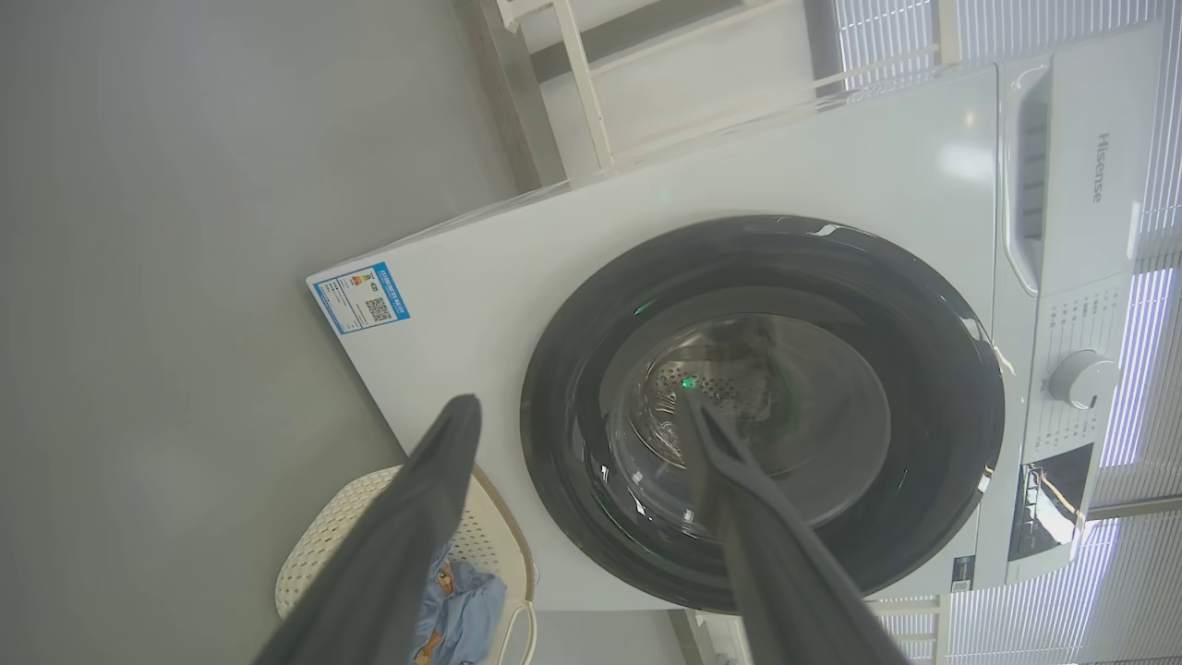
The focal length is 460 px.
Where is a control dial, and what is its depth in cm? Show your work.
Location: (1081, 379)
Edges: (1074, 408), (1094, 350)
Apparent size = sqrt((1094 - 1074)**2 + (408 - 350)**2) = 61 px
True size ~ 5.8 cm
Depth = focal length * true size / apparent size = 460 * 5.8 / 61 = 43.7 cm
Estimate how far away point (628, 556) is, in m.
0.535
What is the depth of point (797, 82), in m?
0.953
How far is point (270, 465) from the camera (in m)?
0.463
